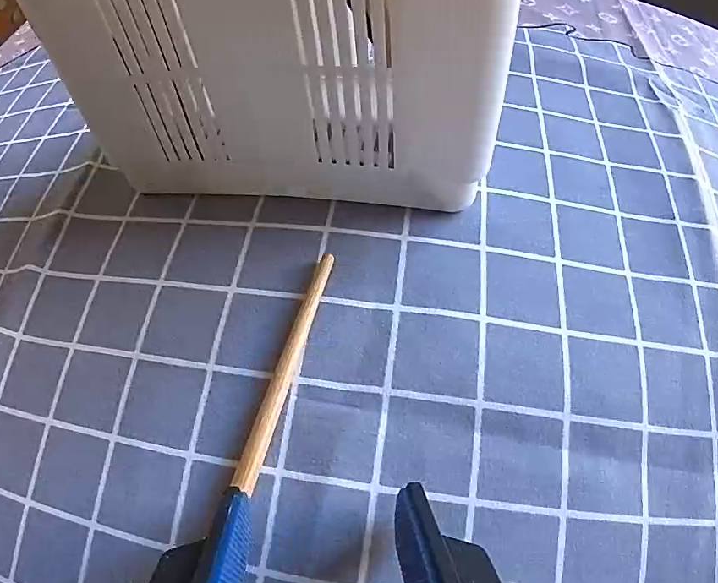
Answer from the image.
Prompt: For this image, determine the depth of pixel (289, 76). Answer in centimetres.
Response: about 13.5 centimetres

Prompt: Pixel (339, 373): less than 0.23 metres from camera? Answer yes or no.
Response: yes

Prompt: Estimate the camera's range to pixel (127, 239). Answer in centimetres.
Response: about 18.2 centimetres

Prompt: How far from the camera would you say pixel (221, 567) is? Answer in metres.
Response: about 0.082 metres

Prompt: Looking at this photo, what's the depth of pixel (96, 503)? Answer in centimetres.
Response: about 12.9 centimetres

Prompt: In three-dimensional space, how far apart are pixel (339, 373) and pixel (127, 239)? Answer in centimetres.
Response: about 9.8 centimetres

